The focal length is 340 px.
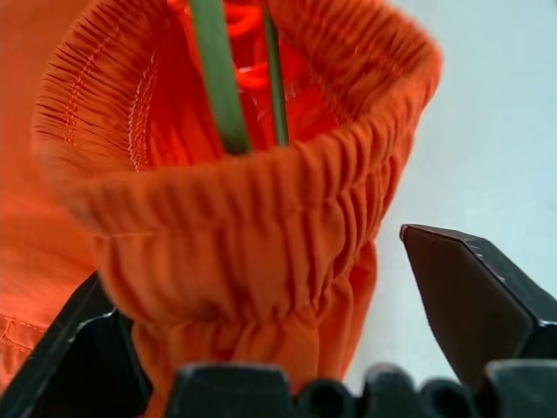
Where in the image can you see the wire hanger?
(217,78)

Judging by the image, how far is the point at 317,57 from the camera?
0.326 ft

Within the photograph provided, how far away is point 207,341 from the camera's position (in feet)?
0.201

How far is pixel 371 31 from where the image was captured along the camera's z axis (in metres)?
0.087

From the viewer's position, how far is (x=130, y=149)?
10.5 centimetres

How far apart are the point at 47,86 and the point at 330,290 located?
87 millimetres

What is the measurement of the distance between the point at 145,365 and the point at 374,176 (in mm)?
56

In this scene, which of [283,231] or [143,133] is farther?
[143,133]

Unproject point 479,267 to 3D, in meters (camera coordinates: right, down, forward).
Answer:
(0.040, 0.012, 0.067)

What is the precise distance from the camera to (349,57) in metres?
0.093

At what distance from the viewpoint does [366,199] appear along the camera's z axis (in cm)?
7.0

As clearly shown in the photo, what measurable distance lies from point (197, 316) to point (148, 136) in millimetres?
73

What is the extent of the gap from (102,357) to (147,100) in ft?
0.265

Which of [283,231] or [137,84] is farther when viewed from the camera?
[137,84]

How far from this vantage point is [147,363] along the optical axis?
0.203 ft

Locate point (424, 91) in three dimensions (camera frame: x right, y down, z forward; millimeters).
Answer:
(34, -26, 77)

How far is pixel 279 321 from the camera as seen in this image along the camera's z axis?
6.3 cm
